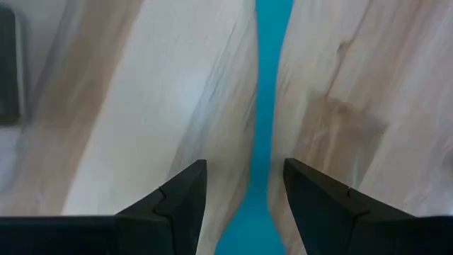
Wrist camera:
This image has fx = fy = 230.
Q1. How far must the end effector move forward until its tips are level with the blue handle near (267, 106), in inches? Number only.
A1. 0.4

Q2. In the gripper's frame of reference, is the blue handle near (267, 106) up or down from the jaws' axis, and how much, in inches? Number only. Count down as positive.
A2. -1.1

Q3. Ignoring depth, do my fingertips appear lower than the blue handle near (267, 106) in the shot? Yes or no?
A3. yes

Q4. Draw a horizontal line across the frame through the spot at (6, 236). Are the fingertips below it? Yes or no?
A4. no

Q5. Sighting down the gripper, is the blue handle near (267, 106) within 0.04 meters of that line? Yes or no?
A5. yes

